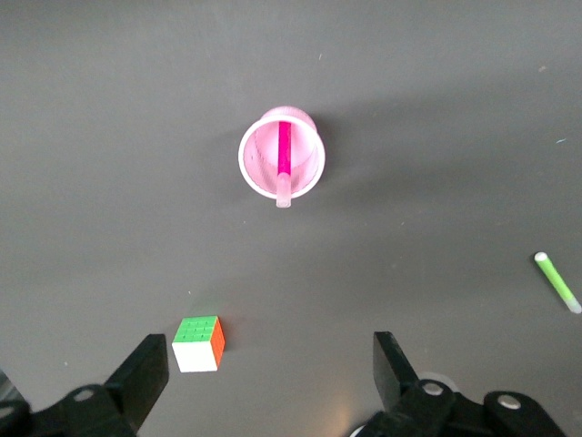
For the jaws to point directly at the magenta-pink marker at (282, 154), the camera frame direction is up.
The magenta-pink marker at (282, 154) has a depth from the camera of 39 cm.
